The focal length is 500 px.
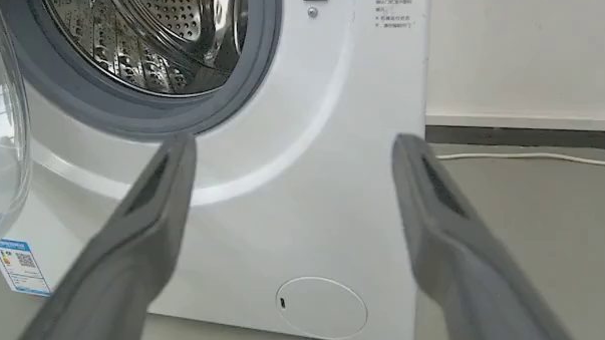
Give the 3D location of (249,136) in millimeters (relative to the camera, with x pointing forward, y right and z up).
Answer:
(516, -56, 36)

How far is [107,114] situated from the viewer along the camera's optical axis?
1.803ft

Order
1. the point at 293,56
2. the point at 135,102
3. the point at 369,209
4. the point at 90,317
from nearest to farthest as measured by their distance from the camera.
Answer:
the point at 90,317
the point at 293,56
the point at 369,209
the point at 135,102

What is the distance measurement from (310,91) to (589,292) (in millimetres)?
532

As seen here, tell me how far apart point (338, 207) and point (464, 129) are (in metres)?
0.598

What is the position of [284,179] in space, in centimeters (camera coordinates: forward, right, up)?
(51.5, -1.9, -0.8)

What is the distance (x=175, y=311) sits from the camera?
690mm

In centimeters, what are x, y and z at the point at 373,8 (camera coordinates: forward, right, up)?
(39.4, 5.8, 13.2)

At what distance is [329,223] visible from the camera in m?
0.537

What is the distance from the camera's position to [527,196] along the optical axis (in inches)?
35.66

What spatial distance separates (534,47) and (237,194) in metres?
0.669

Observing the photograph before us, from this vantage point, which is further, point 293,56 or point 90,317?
point 293,56

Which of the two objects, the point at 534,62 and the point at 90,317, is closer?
the point at 90,317

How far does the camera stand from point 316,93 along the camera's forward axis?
0.471m

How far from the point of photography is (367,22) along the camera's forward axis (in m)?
0.402

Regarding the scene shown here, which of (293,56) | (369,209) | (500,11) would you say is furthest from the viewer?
(500,11)

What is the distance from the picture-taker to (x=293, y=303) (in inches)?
24.72

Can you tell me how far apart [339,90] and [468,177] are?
1.966 feet

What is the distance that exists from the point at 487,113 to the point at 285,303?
1.991 ft

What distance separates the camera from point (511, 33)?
0.900 m

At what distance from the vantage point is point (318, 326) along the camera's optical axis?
644 mm

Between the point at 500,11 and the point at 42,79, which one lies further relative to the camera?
the point at 500,11

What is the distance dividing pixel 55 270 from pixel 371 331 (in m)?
0.444
